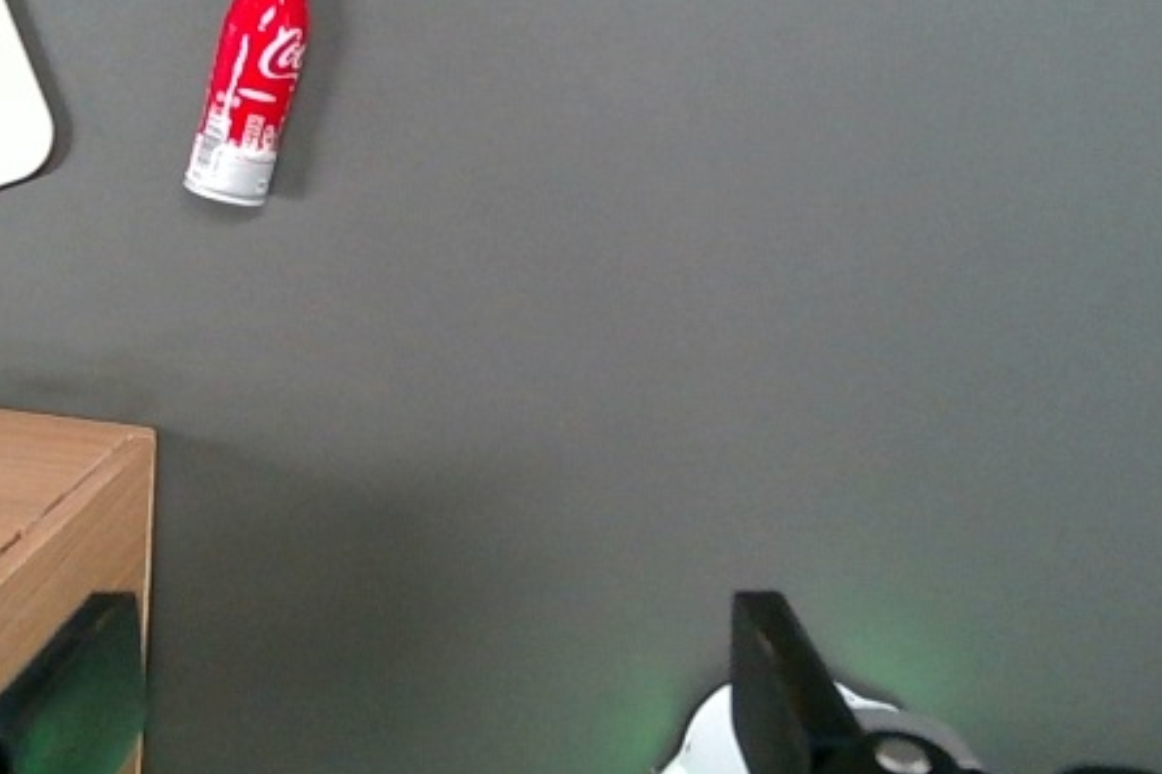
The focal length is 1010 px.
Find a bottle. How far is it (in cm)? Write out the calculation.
Pixel: (264, 29)
Endpoints: (220, 43), (301, 63)
Span in pixels = sqrt((301 - 220)**2 + (63 - 43)**2) = 83 px
Real span ~ 5.0 cm
Distance = focal length * real span / span in pixels = 1010 * 5.0 / 83 = 60.8 cm
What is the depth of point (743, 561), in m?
0.717
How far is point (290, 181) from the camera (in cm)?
66.9
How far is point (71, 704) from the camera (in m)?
0.117
